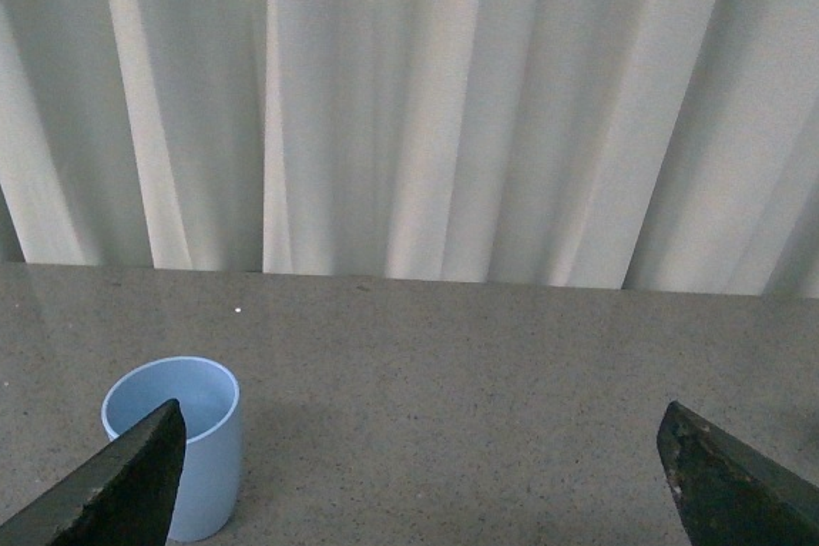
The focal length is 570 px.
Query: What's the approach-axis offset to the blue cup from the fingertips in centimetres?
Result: 21.9
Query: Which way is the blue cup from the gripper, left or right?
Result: left
